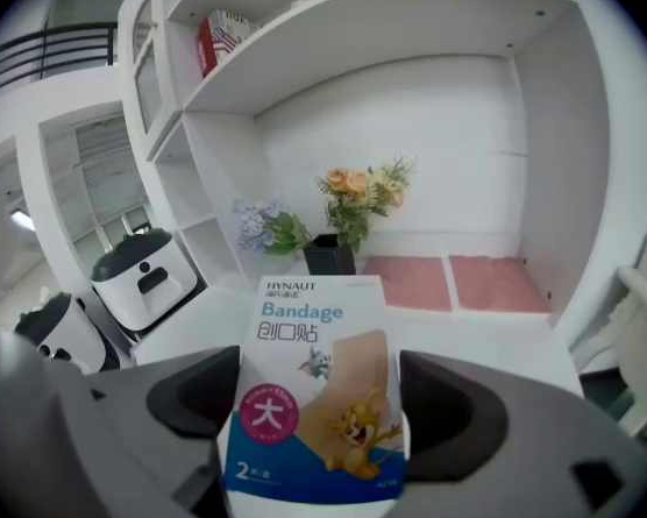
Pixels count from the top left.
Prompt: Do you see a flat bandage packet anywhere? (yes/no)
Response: yes

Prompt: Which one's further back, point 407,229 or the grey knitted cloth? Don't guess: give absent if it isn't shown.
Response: absent

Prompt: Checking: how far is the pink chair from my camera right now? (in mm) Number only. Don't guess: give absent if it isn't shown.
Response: absent

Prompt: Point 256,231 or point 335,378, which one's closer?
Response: point 335,378

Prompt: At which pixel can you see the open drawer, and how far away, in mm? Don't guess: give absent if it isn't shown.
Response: absent

